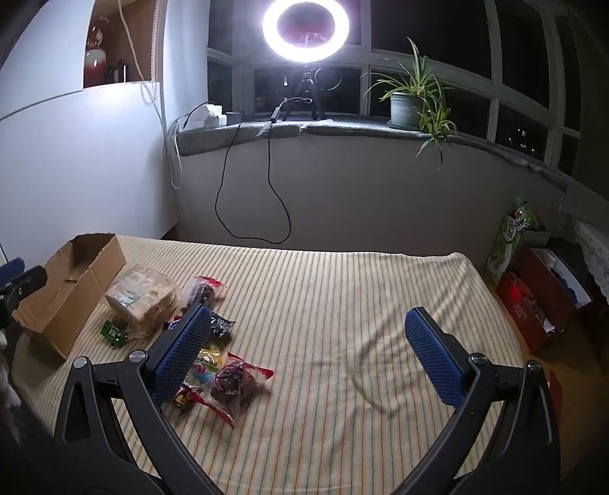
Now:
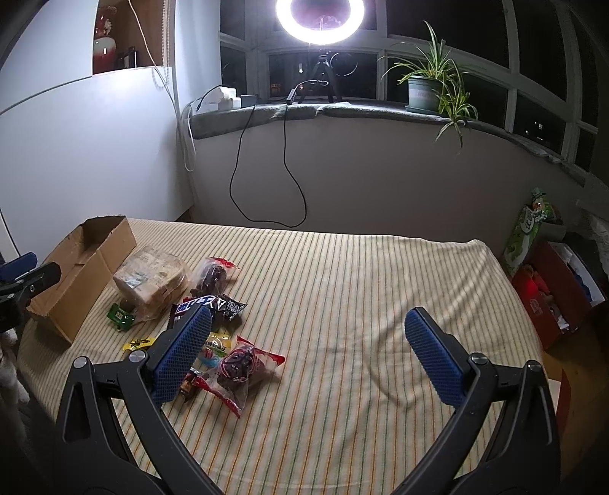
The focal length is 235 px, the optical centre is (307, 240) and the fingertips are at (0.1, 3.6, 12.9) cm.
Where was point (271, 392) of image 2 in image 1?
[262, 404]
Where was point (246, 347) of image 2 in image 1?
[237, 362]
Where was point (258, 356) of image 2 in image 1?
[249, 370]
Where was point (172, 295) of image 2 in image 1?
[164, 313]
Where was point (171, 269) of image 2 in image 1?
[162, 288]
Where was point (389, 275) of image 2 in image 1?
[371, 291]
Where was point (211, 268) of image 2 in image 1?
[200, 287]
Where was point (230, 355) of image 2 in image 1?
[222, 370]
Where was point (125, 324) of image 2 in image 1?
[119, 342]
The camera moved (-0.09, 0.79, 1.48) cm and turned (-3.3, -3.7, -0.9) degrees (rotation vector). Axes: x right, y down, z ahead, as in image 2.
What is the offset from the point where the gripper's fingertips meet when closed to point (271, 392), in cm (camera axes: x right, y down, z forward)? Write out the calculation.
In image 1: (262, 404)
Lens distortion: too large to triangulate
Depth ≈ 17.7 cm
Right of the camera ≈ -3.3 cm
Down from the camera ≈ 13.6 cm
Offset = (right, down, depth) − fingertips = (-3.3, 13.6, 17.7) − (0.1, 3.6, 12.9) = (-3.4, 10.0, 4.8) cm
Between the fingers? no
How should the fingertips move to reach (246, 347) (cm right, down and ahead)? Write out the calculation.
In image 1: (237, 362)
Lens distortion: too large to triangulate
Depth ≈ 18.9 cm
Right of the camera ≈ -5.4 cm
Down from the camera ≈ 9.5 cm
Offset = (right, down, depth) − fingertips = (-5.4, 9.5, 18.9) − (0.1, 3.6, 12.9) = (-5.5, 5.9, 6.0) cm
Between the fingers? no
